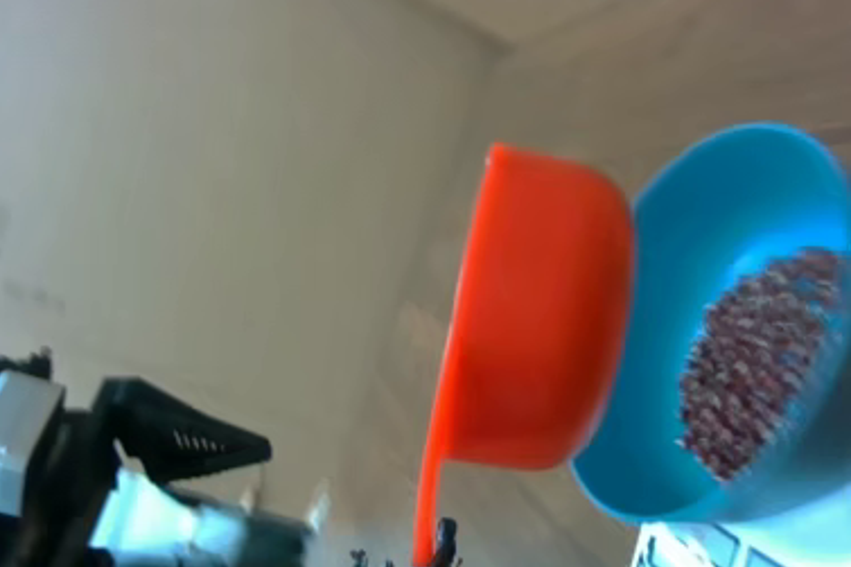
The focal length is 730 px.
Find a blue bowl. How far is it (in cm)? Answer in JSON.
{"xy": [752, 199], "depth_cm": 32.8}
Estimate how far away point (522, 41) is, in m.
0.939
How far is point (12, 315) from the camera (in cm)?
93.9
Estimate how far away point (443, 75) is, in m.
1.013
